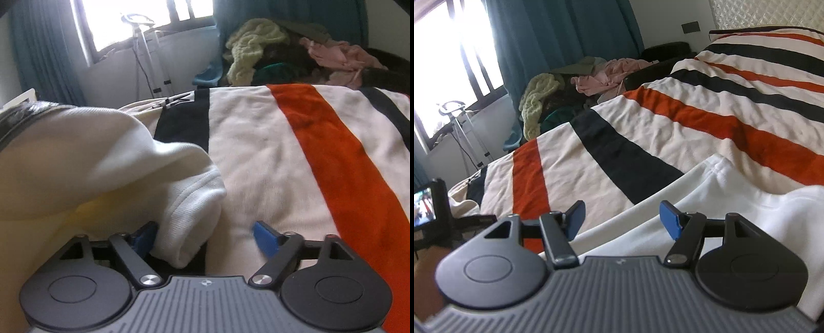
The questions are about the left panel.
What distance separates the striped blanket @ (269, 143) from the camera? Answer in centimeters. Approx. 22.9 cm
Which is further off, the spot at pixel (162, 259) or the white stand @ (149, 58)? The white stand @ (149, 58)
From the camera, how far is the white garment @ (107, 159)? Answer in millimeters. Approx. 115 mm
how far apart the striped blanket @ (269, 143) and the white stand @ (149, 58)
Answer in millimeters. Approx. 1262 mm
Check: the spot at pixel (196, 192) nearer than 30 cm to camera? Yes
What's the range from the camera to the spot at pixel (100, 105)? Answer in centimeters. Approx. 138.9 cm
